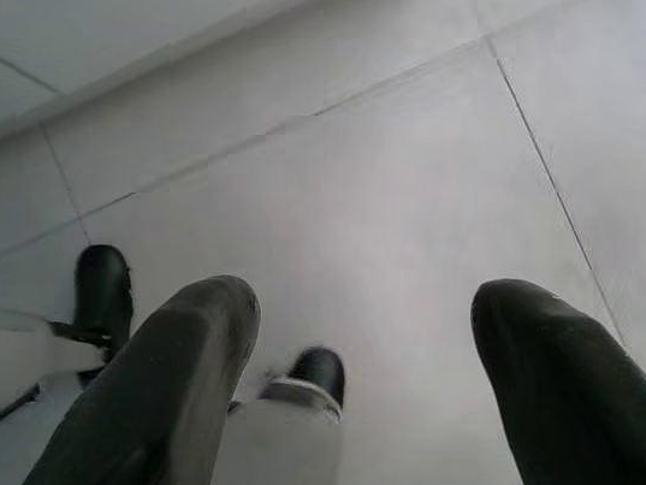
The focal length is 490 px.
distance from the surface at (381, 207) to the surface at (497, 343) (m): 0.495
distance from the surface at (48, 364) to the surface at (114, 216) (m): 0.248
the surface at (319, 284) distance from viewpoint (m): 0.584
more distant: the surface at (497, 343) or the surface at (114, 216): surface at (114, 216)
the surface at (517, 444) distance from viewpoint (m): 0.080
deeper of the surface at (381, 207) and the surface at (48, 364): surface at (381, 207)
